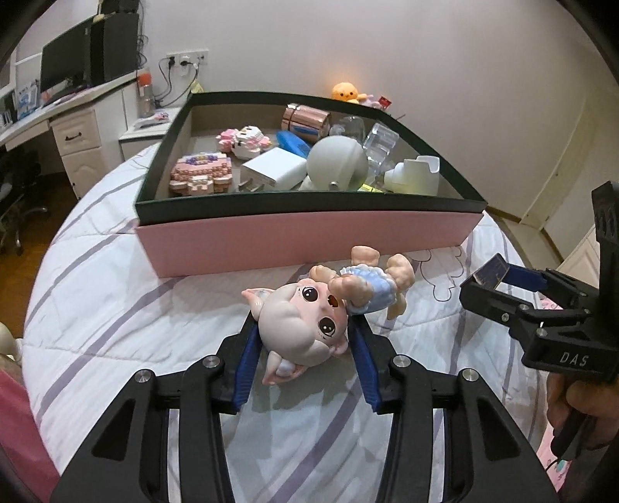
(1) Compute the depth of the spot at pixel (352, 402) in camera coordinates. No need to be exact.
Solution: Depth: 11 centimetres.
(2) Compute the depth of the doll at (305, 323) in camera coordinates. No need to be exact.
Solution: Depth: 9 centimetres.
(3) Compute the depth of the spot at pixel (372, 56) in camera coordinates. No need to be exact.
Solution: Depth: 94 centimetres.
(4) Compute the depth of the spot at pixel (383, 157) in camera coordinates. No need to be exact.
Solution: Depth: 23 centimetres.
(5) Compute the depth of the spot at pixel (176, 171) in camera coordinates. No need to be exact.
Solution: Depth: 16 centimetres.
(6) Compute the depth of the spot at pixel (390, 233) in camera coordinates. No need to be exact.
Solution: Depth: 16 centimetres.
